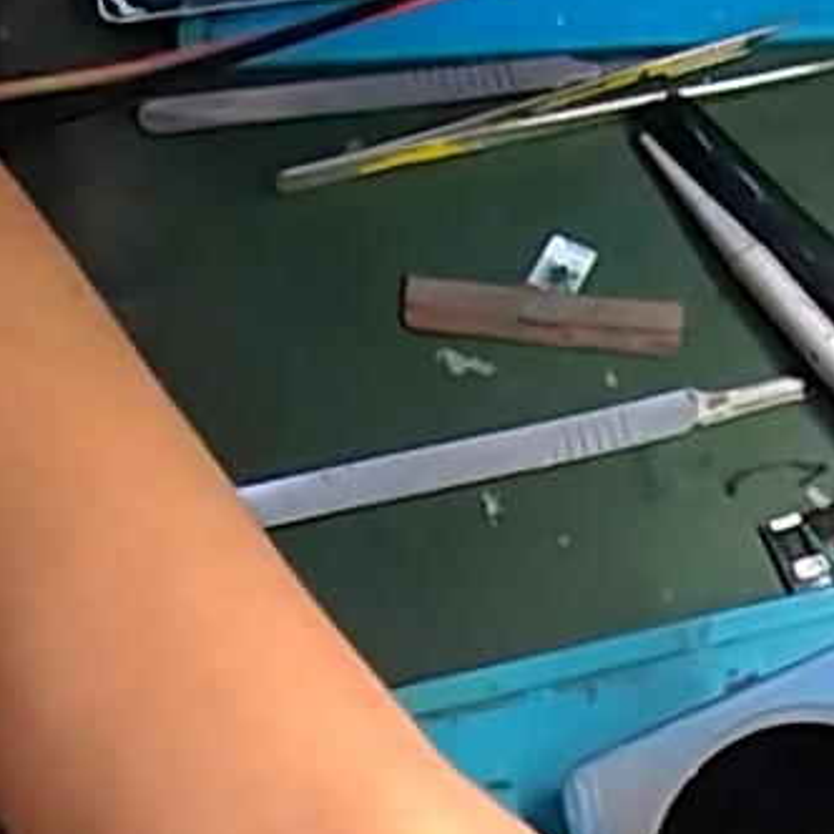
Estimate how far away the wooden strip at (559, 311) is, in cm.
30.7
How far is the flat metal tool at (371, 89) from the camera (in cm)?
33.5
